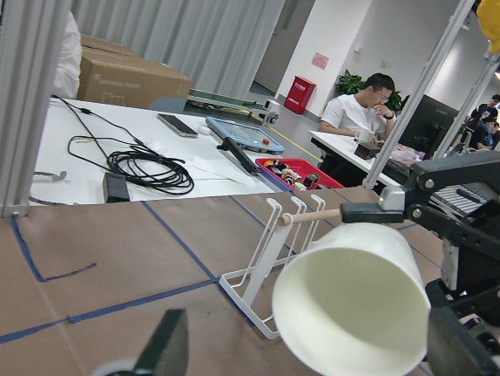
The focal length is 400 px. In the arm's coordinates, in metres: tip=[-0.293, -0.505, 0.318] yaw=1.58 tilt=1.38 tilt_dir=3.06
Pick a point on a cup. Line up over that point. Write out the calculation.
Cup: at (351, 303)
Where the gripper would land: below the image
Gap right in the image ≈ 0.050 m
Gap up in the image ≈ 0.080 m
Image right, in the arm's axes = (cos(yaw), sin(yaw)) = (cos(1.58), sin(1.58)) = (-0.009, 1.000)
Image up, in the arm's axes = (-sin(yaw), cos(yaw)) = (-1.000, -0.009)
Move = gap right * image right + gap up * image up = 0.050 * (-0.009, 1.000) + 0.080 * (-1.000, -0.009) = (-0.080, 0.049) m
Target = tip + move = (-0.293, -0.505) + (-0.080, 0.049) = (-0.373, -0.456) m
Distance to move = sqrt((-0.080)^2 + 0.049^2) = 0.094 m
Lined up to begin with (within 0.02 m)? 0.094 >= 0.02, so no
